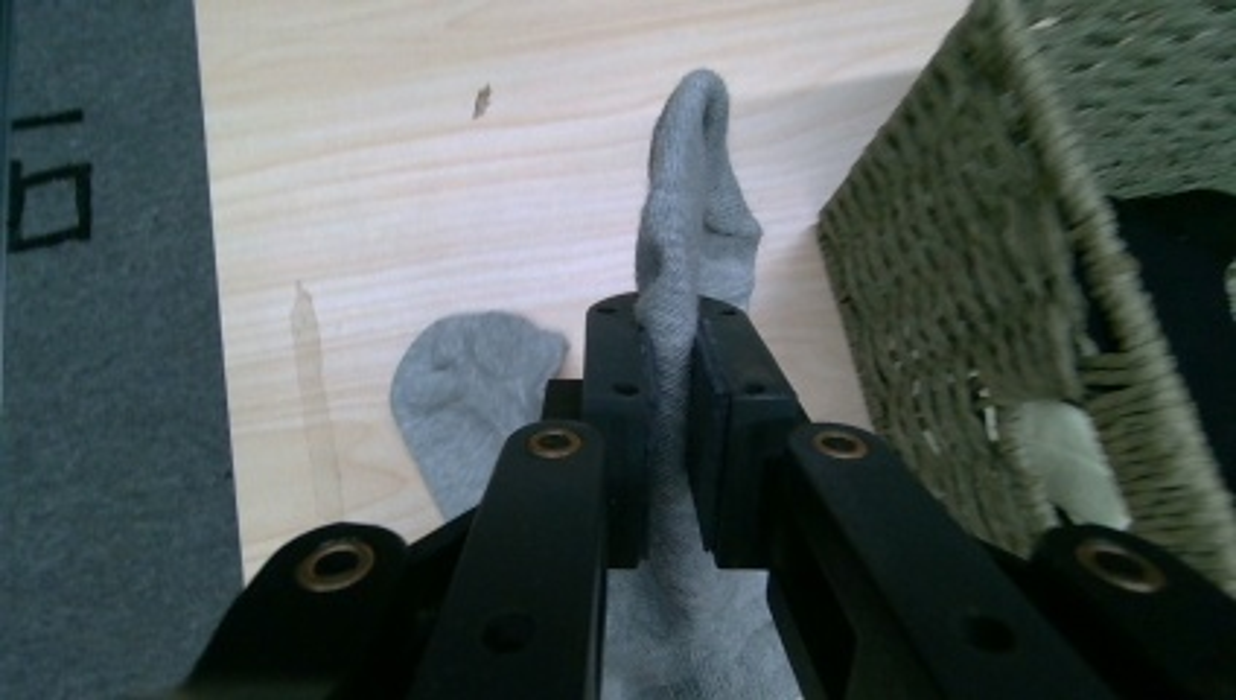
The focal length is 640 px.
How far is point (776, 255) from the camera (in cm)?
25.1
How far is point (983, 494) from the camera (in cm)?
18.1
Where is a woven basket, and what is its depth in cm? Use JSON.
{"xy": [954, 313], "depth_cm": 17.6}
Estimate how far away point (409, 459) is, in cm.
23.0
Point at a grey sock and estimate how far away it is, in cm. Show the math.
Pixel: (482, 360)
Endpoints: (418, 462), (517, 318)
Span in the image = √((517 - 418)² + (462 - 318)²) = 175 px
Real span ≈ 6.3 cm
Distance = focal length × real span / span in the image = 640 × 6.3 / 175 = 23.0 cm
